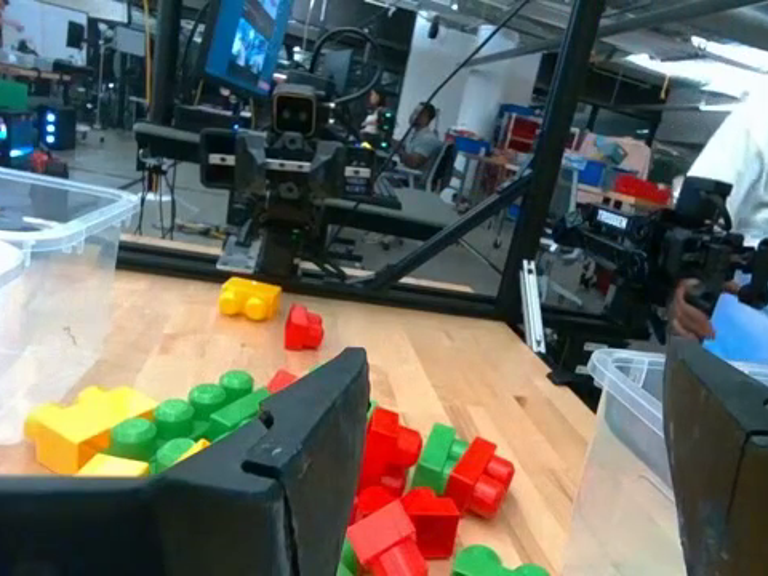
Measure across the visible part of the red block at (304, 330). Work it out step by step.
True size ≈ 4.7 cm
Endpoints: (304, 306), (304, 348)
Apparent size = 348 − 306 = 42 px
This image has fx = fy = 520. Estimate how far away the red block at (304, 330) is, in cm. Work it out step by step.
Distance = focal length × true size / apparent size = 520 × 4.7 / 42 = 58.2 cm
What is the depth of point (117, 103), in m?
4.330
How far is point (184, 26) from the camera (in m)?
1.201
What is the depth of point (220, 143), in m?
0.564
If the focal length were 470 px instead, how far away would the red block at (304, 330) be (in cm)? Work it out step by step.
Distance = focal length × true size / apparent size = 470 × 4.7 / 42 = 52.6 cm
